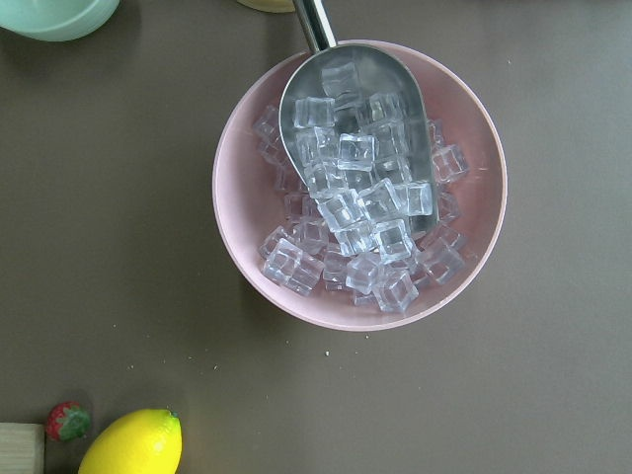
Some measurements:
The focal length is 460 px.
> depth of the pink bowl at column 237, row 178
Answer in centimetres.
33.8 cm.
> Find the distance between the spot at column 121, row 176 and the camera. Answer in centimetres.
41.5 cm.
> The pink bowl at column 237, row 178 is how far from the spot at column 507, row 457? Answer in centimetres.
32.3 cm.
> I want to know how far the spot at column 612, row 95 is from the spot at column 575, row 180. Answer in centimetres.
8.4 cm.
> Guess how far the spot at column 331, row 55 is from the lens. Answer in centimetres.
30.3 cm.
